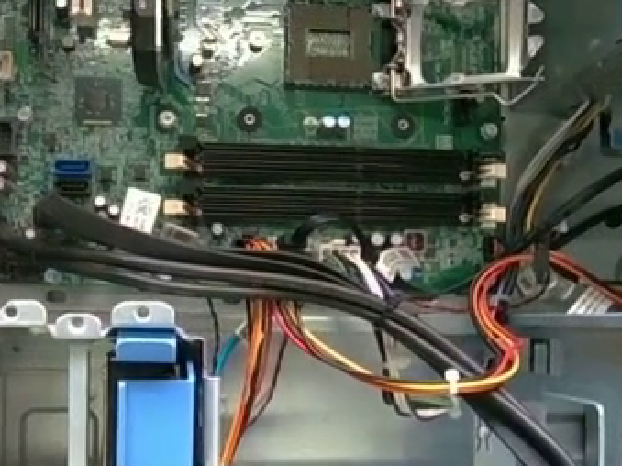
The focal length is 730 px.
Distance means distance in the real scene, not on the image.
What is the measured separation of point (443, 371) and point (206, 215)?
0.13m

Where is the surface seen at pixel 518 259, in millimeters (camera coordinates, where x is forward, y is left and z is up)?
(332, -91, -12)

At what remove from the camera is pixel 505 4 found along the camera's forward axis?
0.36 metres

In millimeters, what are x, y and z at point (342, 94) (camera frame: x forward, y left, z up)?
(362, -14, 66)

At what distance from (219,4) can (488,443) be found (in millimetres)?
236

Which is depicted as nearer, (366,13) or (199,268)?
(199,268)

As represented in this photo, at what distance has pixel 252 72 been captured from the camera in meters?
0.35

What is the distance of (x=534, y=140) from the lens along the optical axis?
38.9cm

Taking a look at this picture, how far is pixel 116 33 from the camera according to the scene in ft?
1.13

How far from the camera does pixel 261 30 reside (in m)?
0.36

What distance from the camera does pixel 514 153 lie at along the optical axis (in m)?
0.39

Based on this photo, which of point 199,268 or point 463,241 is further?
point 463,241

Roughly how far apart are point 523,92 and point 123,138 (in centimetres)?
18.6

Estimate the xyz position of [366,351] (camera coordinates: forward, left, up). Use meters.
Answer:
(0.366, -0.027, -0.060)

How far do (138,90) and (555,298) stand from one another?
0.710 feet

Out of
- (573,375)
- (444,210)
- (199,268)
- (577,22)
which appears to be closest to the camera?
(199,268)

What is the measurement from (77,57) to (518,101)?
0.697ft

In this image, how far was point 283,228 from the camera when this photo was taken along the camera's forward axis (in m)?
0.35

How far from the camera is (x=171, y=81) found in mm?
347

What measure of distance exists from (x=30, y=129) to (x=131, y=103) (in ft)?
0.16

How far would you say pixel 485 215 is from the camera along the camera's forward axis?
1.155 feet

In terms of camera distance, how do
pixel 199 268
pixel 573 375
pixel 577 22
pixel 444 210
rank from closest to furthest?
pixel 199 268 → pixel 573 375 → pixel 577 22 → pixel 444 210
